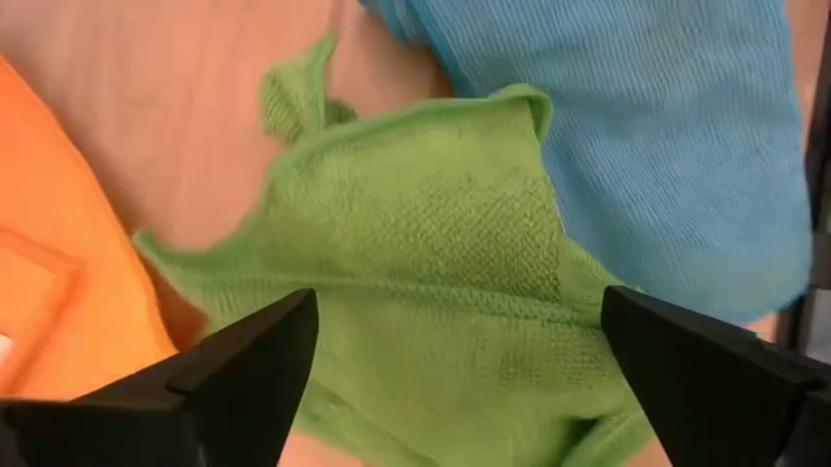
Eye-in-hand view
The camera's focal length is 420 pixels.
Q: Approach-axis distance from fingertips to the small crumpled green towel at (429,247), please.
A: 0.012 meters ahead.
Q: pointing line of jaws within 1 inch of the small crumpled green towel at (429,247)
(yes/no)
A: Yes.
